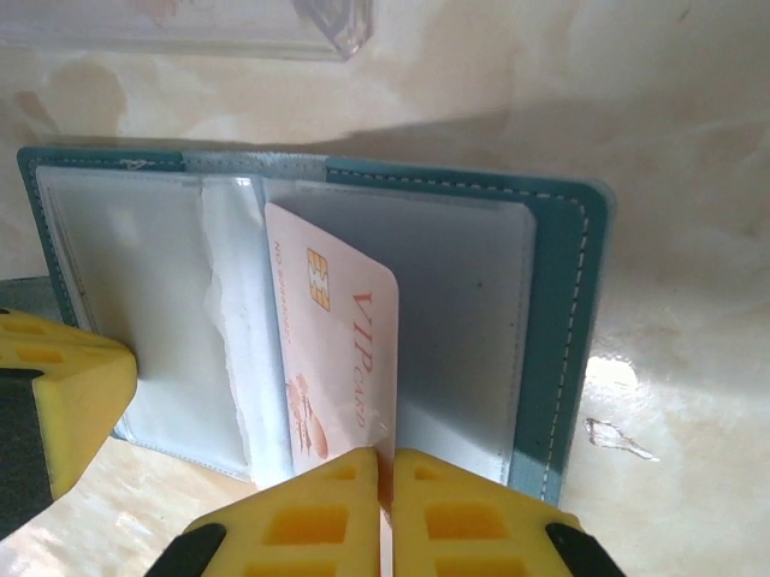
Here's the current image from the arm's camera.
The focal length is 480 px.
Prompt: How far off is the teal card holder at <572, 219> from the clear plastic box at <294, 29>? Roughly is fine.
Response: 7 cm

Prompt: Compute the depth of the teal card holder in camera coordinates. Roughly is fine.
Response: 9 cm

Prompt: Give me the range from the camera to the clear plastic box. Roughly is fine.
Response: 10 cm

